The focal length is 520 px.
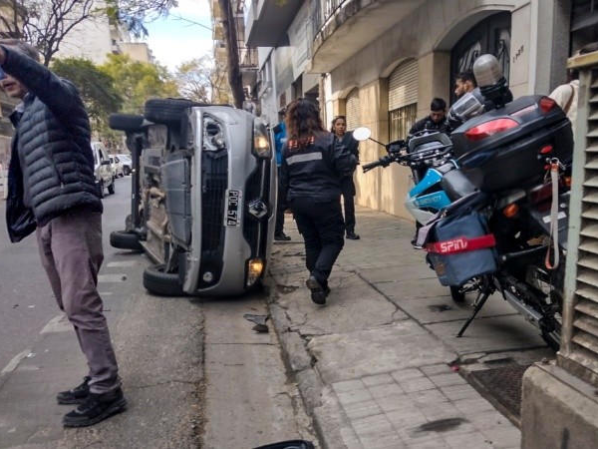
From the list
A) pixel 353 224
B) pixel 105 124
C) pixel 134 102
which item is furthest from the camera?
pixel 134 102

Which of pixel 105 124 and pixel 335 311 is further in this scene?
pixel 105 124

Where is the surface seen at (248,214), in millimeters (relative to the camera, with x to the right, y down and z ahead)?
(-439, -92, 4599)

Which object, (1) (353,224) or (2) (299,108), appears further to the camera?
(1) (353,224)

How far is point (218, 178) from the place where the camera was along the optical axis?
14.7 feet

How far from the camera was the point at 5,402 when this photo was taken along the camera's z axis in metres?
3.14

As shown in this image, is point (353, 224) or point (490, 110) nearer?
point (490, 110)

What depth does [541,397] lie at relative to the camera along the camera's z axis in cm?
181

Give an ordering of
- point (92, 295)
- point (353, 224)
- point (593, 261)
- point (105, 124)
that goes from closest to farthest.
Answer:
point (593, 261) → point (92, 295) → point (353, 224) → point (105, 124)

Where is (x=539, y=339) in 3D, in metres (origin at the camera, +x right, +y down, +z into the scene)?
(1.61, 0.77, 3.37)

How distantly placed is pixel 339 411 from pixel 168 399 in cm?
104

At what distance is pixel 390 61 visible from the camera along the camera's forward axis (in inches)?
396

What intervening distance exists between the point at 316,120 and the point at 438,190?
4.81ft

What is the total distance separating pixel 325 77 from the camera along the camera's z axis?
15.9 m

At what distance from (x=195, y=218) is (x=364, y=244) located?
3.18 m

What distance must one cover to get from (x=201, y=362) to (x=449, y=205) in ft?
6.51

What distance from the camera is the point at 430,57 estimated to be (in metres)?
8.28

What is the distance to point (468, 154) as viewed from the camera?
2.78 meters

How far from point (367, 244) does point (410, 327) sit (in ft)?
11.2

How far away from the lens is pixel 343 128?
798 cm

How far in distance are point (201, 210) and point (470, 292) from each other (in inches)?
96.1

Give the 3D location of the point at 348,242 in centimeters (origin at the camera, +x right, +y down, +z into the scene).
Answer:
(71, 26, 737)

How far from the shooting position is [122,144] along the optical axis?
236 ft
